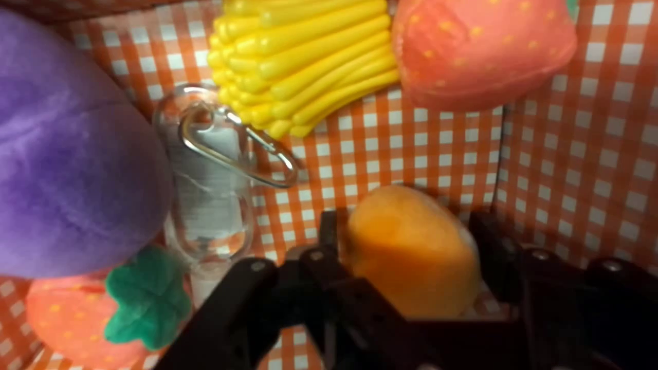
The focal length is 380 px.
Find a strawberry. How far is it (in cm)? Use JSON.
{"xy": [483, 51], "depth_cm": 10.9}
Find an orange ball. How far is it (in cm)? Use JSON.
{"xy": [411, 257], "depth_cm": 13.5}
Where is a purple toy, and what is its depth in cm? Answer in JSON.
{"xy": [77, 154], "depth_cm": 11.7}
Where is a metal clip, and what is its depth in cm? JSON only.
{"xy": [216, 159], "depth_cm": 15.3}
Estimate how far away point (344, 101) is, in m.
0.137
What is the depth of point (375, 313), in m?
0.089
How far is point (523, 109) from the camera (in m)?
0.152
